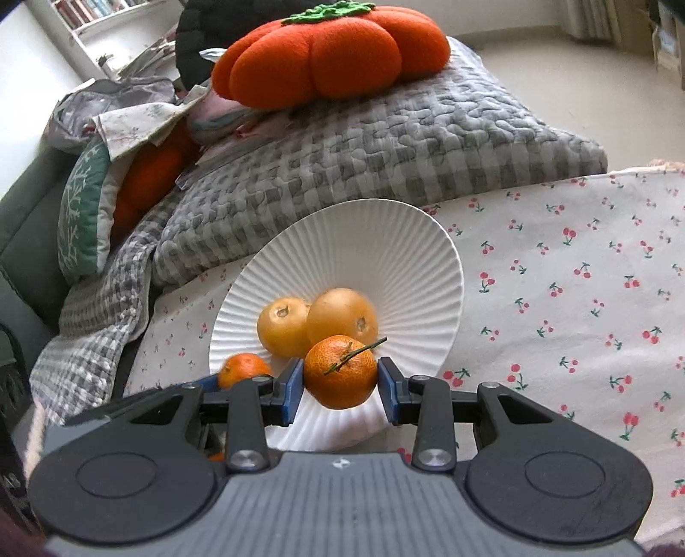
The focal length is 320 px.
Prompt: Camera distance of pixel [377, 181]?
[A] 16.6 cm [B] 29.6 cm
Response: B

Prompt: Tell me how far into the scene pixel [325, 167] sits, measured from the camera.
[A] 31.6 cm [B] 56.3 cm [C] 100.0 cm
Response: A

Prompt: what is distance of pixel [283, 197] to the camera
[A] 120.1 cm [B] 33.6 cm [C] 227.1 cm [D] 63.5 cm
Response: B

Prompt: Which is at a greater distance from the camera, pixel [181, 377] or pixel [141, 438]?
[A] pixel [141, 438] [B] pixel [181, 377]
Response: B

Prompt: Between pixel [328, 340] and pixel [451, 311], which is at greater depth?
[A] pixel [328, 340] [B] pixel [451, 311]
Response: B

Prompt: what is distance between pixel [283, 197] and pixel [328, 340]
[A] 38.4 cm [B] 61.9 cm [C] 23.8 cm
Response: C

